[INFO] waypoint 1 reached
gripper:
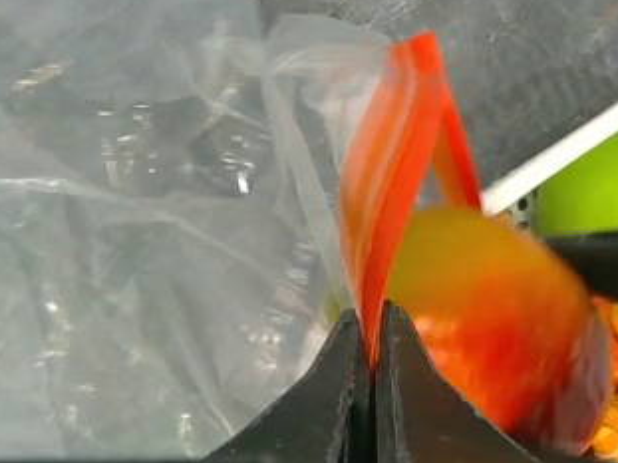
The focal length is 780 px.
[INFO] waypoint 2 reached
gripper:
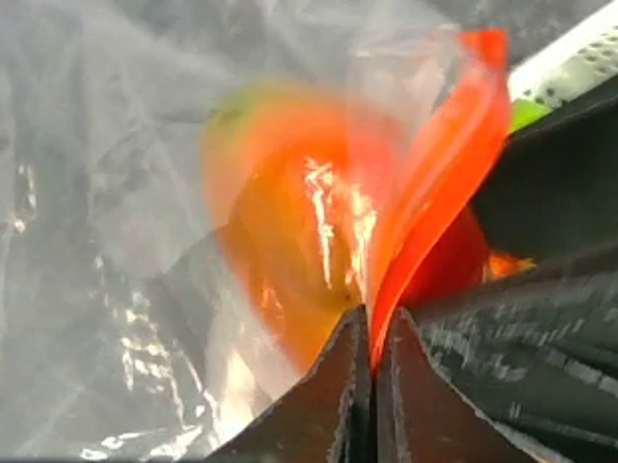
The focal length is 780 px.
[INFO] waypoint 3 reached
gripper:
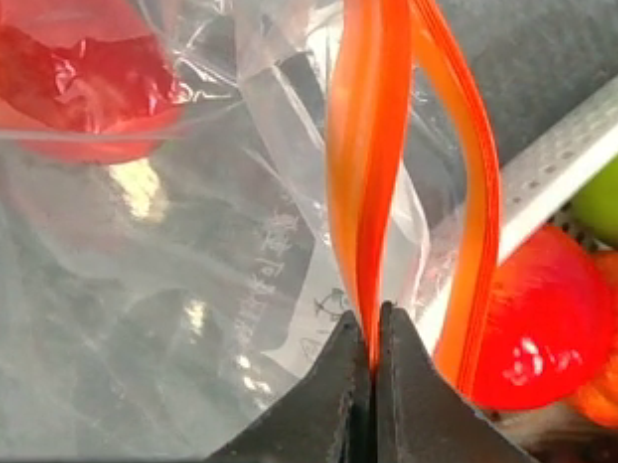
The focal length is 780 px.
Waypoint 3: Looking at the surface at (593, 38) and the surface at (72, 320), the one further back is the surface at (593, 38).
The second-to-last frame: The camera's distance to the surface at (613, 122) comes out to 0.178 meters.
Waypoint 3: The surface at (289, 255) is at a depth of 0.323 meters.
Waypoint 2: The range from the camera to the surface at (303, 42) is 0.376 meters.
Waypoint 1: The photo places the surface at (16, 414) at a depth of 0.331 meters.
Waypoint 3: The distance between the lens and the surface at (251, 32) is 0.303 meters.
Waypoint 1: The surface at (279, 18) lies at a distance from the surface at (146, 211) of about 0.107 meters.
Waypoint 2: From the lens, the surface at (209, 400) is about 0.367 meters away.
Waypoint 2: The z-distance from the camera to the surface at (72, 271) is 0.334 meters.
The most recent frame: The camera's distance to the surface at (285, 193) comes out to 0.321 meters.
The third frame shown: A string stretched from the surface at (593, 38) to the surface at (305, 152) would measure 0.178 meters.
